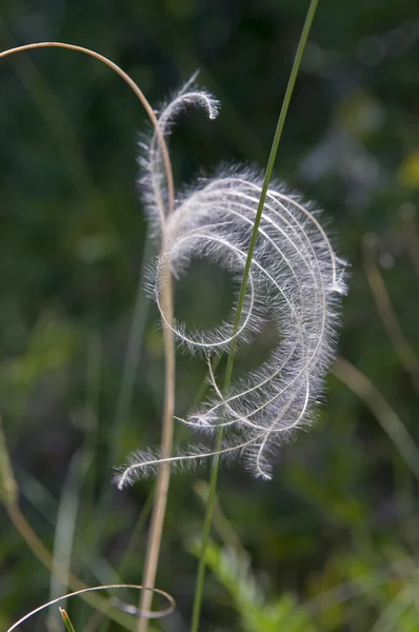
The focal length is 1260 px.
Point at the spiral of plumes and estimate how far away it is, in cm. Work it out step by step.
Pixel: (272, 296)
Opposite edges: (246, 467), (259, 176)
Size in pixels = √((259 - 246)² + (467 - 176)²) = 291 px
Physical size ≈ 11.0 cm
Depth = focal length × physical size / size in pixels = 1260 × 11.0 / 291 = 47.6 cm
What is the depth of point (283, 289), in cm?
46.8
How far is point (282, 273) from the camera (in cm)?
47.4
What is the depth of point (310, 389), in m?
0.458
